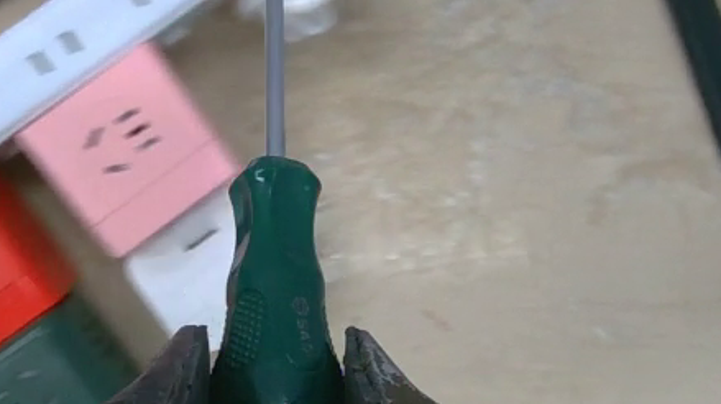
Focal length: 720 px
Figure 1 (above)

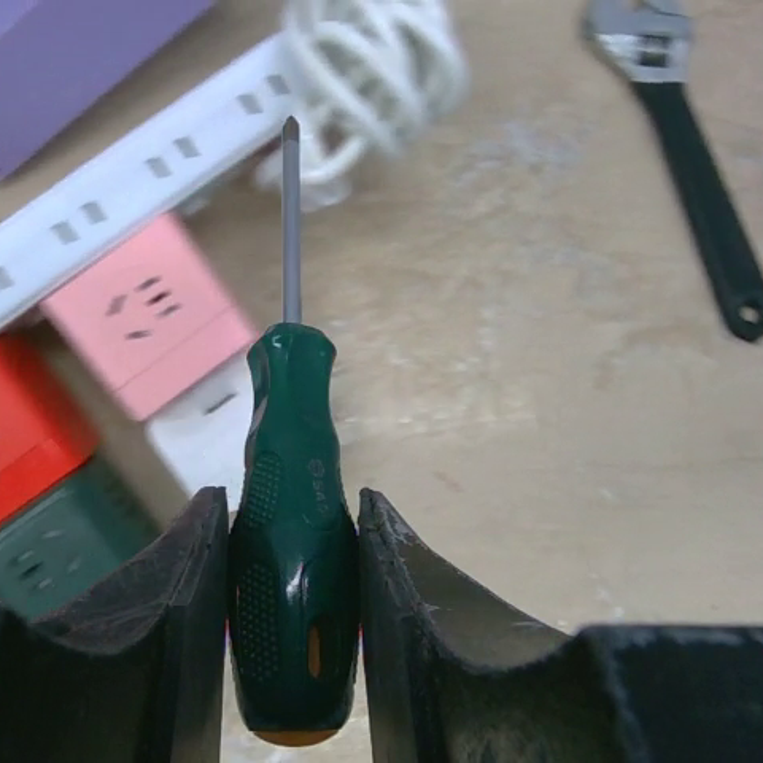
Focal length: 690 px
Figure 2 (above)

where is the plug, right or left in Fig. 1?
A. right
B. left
B. left
